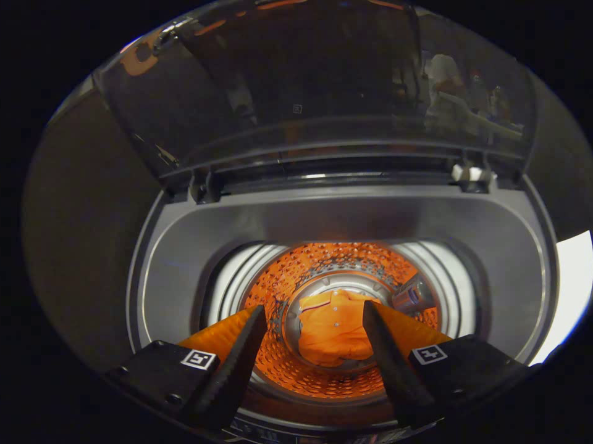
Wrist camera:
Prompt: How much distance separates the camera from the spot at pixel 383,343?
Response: 3.3in

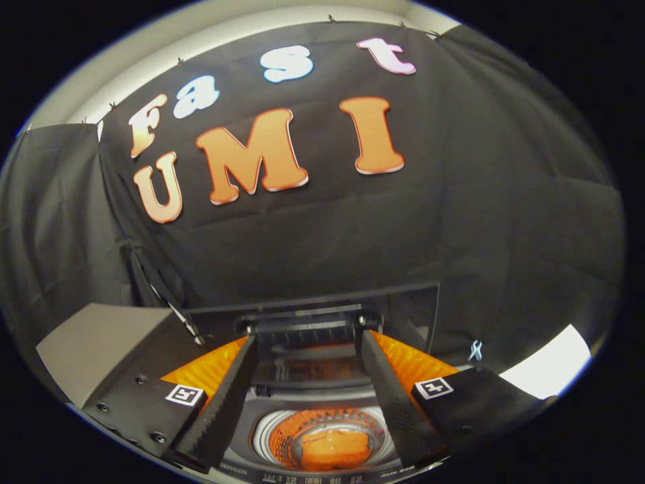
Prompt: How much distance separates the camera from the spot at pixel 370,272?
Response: 30.1in

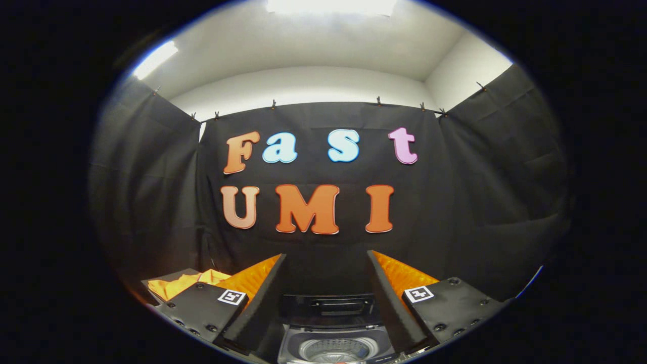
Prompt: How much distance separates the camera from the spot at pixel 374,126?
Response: 39.9in

